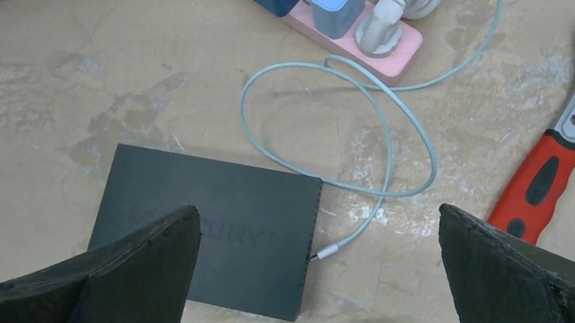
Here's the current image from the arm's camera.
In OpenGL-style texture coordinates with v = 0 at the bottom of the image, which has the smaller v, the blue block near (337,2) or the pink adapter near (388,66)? the pink adapter
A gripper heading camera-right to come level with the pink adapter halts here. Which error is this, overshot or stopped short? stopped short
